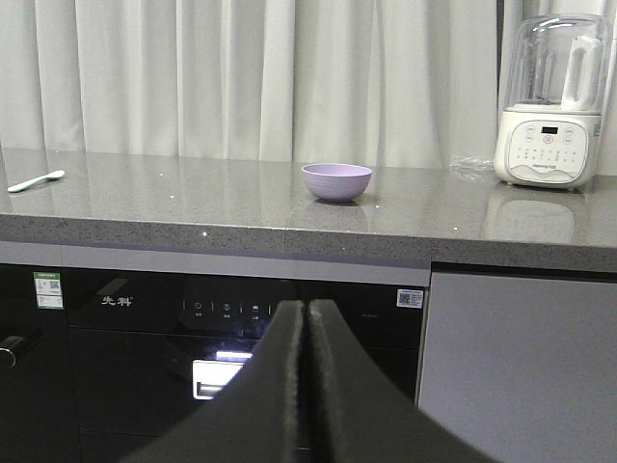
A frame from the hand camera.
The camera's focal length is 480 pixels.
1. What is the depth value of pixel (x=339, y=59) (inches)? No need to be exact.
Approx. 50in.
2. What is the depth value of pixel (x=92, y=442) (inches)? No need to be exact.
Approx. 35in.
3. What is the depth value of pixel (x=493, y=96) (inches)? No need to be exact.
Approx. 50in.
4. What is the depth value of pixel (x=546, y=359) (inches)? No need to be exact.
Approx. 30in.
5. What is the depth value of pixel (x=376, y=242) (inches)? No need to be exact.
Approx. 28in.
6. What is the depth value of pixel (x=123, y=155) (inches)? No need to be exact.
Approx. 52in.
